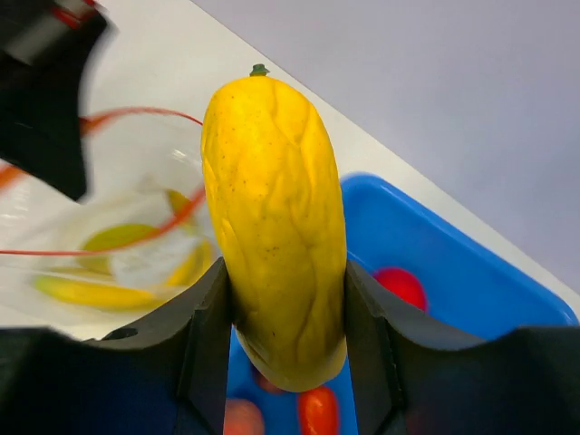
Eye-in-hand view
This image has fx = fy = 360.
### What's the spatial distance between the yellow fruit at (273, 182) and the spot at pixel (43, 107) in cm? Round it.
Looks like 18 cm.

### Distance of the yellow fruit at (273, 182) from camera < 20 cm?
yes

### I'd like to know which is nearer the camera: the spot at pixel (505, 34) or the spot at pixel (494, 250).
The spot at pixel (505, 34), I think.

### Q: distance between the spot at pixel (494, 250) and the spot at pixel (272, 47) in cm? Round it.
Just about 50 cm.

